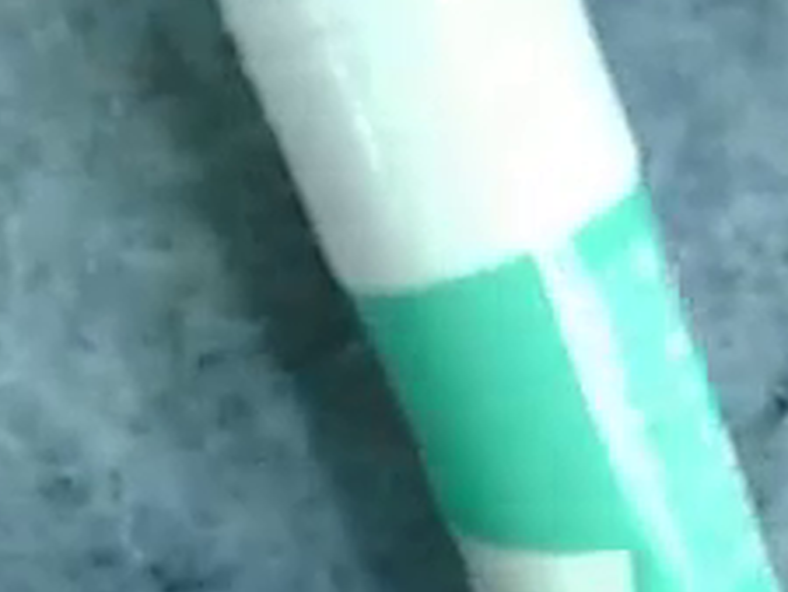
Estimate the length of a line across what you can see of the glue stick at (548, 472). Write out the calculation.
Real size ≈ 1.9 cm
Edge pixels: (444, 515), (716, 404)
Apparent size = √((716 − 444)² + (515 − 404)²) = 294 px
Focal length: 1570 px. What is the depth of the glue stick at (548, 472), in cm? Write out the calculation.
Depth = focal length × real size / apparent size = 1570 × 1.9 / 294 = 10.1 cm
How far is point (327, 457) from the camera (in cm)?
11.3
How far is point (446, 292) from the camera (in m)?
0.092
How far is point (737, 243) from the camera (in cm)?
10.8
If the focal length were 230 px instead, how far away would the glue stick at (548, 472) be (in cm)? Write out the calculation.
Depth = focal length × real size / apparent size = 230 × 1.9 / 294 = 1.5 cm
